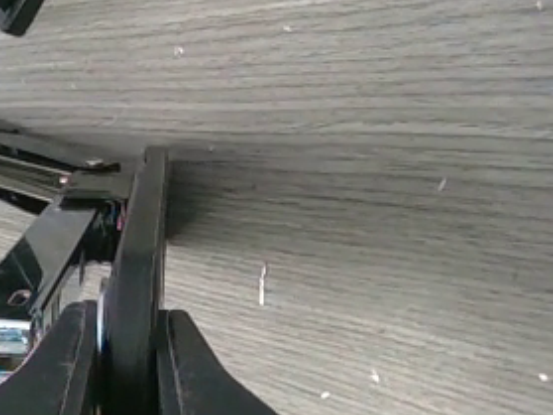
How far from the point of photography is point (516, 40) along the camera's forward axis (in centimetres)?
19.2

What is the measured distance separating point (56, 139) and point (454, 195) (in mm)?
169

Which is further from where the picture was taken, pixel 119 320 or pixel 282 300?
pixel 282 300

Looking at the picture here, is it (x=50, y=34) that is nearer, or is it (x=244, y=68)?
(x=244, y=68)

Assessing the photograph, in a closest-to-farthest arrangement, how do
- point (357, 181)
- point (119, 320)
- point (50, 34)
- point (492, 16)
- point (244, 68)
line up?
point (119, 320) → point (492, 16) → point (357, 181) → point (244, 68) → point (50, 34)

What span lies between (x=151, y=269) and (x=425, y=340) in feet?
0.334

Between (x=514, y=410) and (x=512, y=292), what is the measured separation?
0.028 m

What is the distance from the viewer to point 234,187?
24.9 cm

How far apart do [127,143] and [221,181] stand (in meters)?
0.048

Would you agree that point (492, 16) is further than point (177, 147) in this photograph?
No

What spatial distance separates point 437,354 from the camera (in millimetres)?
209

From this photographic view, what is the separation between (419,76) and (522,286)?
0.058 m

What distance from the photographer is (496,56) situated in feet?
0.640

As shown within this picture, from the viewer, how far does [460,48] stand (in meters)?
0.201

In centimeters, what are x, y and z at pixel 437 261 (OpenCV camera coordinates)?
(4.0, 1.4, 20.7)

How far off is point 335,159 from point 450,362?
62mm

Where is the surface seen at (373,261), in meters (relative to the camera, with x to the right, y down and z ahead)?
(0.026, 0.015, 0.219)

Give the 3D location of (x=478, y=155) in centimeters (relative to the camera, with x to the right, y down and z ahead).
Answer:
(4.8, -1.2, 19.9)

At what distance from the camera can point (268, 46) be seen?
9.34 inches

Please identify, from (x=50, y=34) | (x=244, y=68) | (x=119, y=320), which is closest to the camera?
(x=119, y=320)

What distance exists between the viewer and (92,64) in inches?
11.43

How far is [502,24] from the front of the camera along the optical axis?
19.4 centimetres

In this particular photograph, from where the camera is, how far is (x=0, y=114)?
13.09 inches
